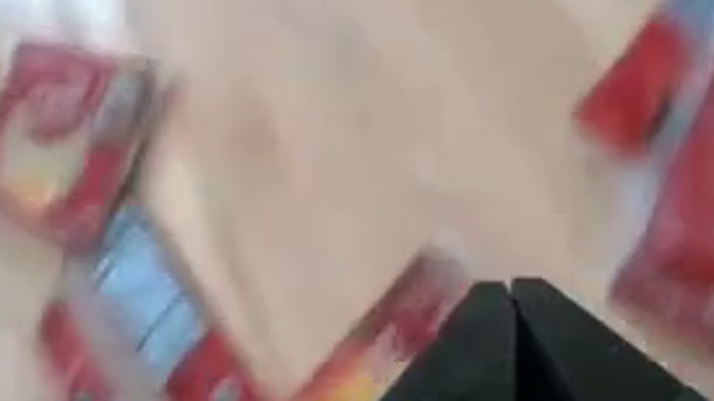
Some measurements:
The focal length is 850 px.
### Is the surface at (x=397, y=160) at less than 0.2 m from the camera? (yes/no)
No.

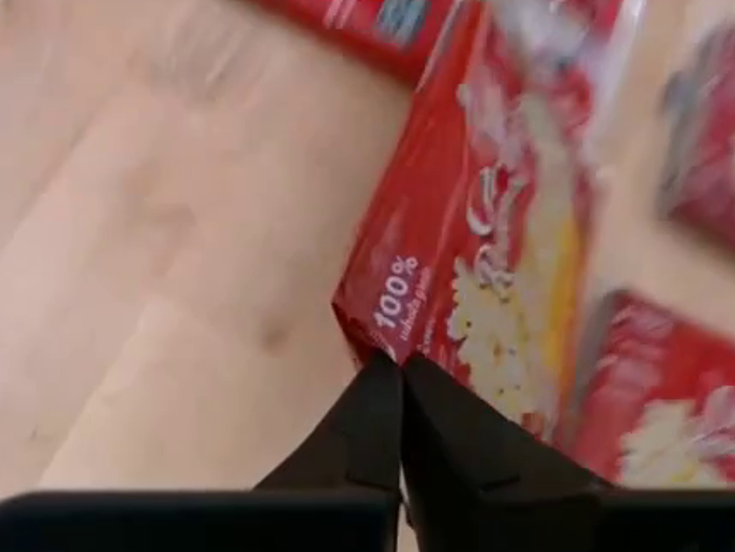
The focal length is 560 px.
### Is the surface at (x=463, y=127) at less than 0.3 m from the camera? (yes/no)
Yes.

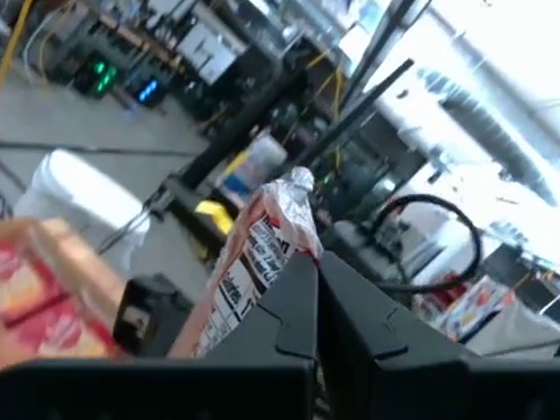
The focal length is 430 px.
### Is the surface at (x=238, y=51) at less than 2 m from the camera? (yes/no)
No.

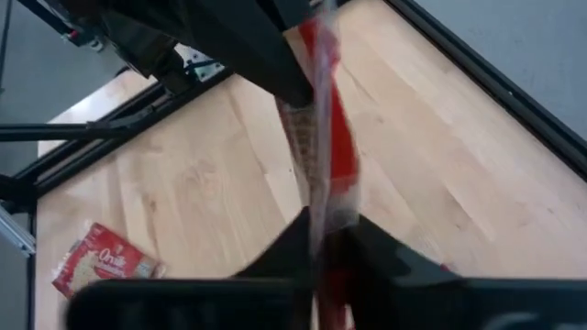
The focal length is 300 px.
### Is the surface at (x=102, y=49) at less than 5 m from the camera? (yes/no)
Yes.

